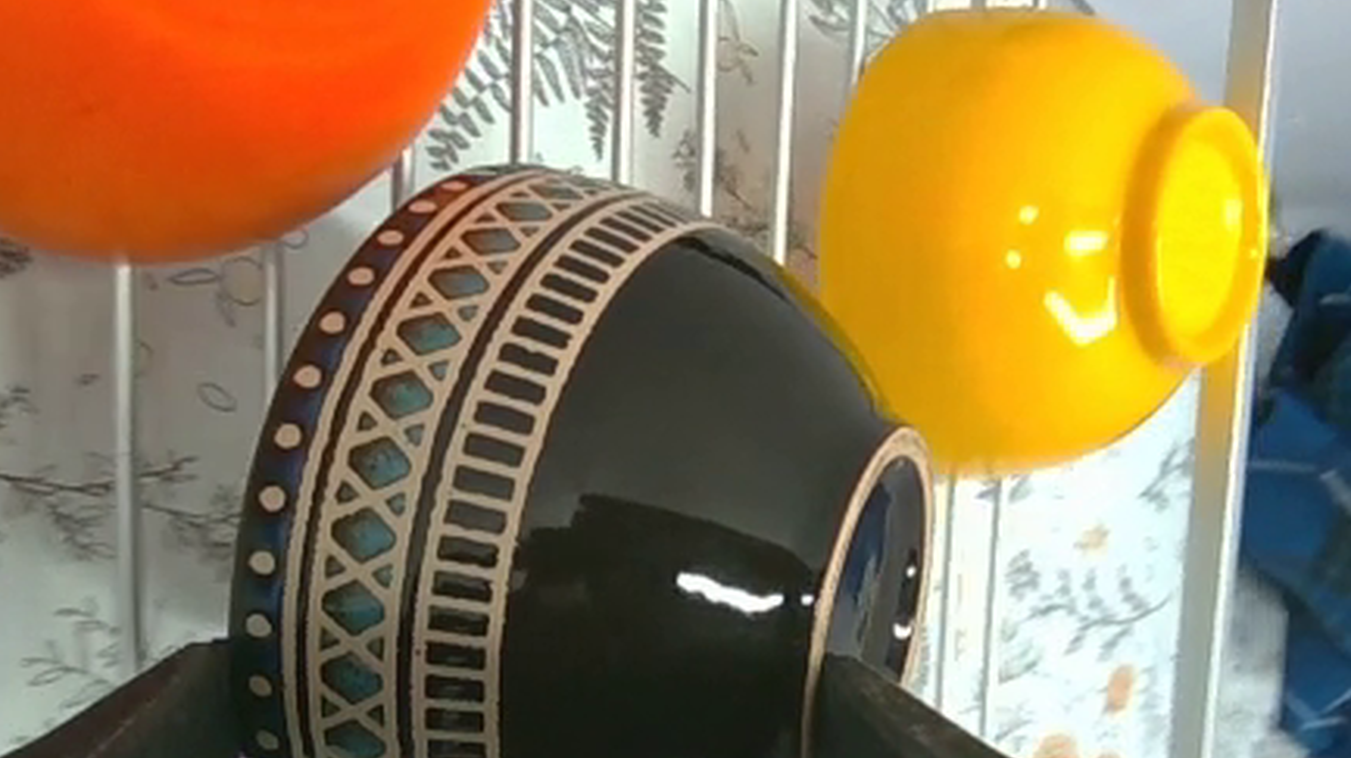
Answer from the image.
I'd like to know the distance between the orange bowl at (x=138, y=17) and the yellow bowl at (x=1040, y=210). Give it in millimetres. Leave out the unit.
179
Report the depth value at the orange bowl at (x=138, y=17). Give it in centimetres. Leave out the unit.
12.7
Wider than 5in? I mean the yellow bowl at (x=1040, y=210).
no
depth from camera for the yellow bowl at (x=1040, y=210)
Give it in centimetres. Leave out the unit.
23.8
